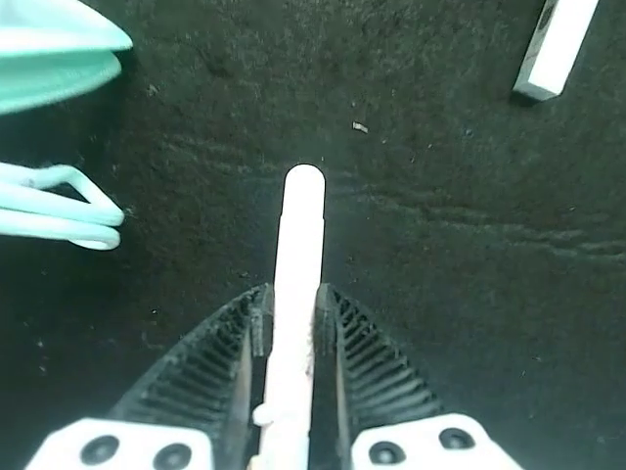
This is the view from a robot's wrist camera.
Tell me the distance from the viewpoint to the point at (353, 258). The point at (353, 258) is at a depth of 0.22 meters.
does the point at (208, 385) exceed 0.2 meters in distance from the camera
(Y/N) N
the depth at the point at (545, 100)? The depth of the point at (545, 100) is 0.22 meters.
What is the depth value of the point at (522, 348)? The z-distance from the camera to the point at (522, 348) is 0.23 meters.
